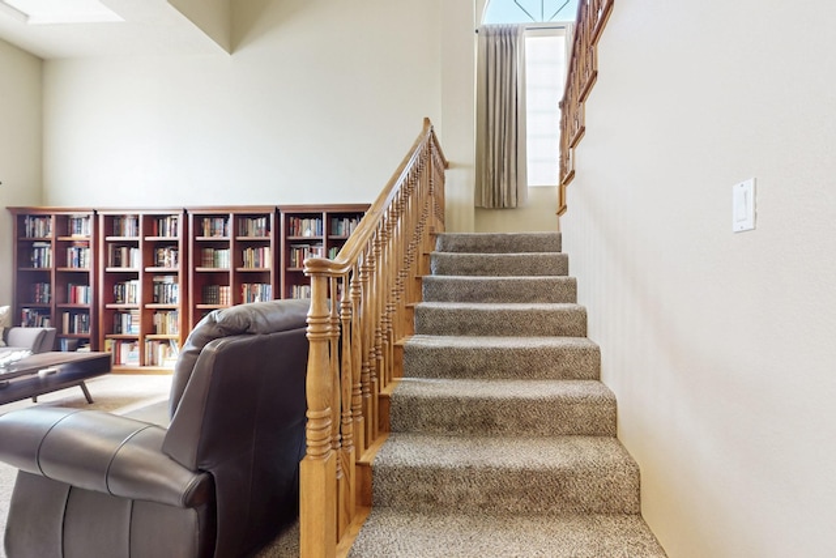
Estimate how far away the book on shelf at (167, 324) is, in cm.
448.0
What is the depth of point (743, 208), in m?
0.92
